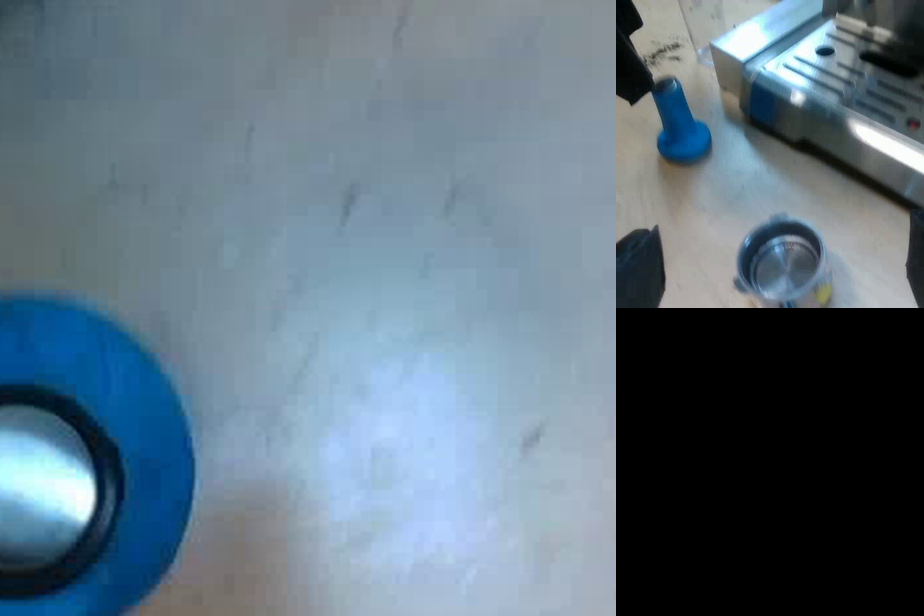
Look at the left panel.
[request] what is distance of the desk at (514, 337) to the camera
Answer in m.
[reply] roughly 0.250 m
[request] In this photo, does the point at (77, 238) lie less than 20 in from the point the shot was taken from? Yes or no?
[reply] yes
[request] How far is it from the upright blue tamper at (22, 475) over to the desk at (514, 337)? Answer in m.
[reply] roughly 0.079 m
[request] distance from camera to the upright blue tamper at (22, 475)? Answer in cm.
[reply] roughly 22.7 cm
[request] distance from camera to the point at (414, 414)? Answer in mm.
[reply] roughly 247 mm
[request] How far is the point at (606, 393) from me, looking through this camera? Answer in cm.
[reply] roughly 25.3 cm
